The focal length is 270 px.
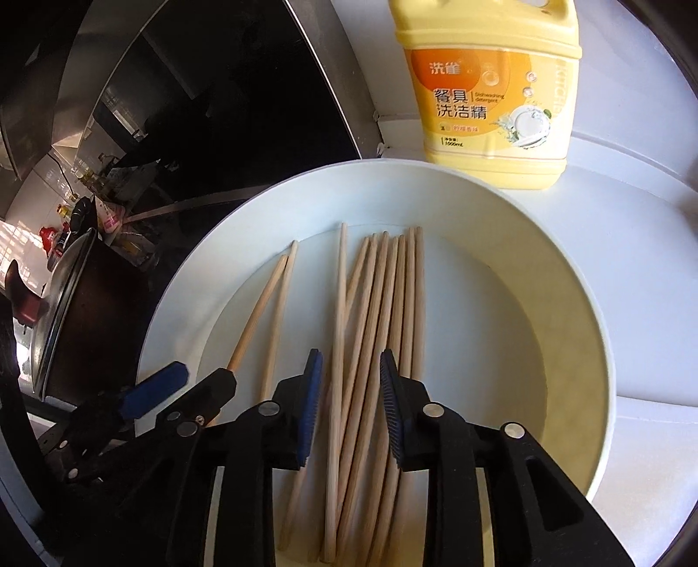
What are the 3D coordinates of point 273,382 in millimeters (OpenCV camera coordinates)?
(-55, 59, 178)

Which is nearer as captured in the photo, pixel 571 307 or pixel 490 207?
pixel 571 307

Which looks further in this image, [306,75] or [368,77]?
[368,77]

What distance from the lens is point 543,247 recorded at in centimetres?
10.4

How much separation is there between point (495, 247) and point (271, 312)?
167mm

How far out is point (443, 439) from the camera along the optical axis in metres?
0.06

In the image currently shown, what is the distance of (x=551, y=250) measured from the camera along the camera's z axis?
10.0 cm

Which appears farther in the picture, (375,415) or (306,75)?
(306,75)

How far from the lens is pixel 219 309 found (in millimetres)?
220

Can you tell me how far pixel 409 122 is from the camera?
0.25 meters

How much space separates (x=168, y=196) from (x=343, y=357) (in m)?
0.51

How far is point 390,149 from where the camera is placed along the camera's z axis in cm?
28.8

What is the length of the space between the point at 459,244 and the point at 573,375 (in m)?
0.11

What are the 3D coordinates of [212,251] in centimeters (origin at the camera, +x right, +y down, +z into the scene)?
(-11.2, -3.7, 19.5)

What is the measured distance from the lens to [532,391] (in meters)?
0.12

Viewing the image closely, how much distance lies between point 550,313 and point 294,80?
25.6 centimetres

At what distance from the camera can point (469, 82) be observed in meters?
0.13

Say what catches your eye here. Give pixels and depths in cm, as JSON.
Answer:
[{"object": "white plate", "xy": [566, 348], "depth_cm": 10.1}]
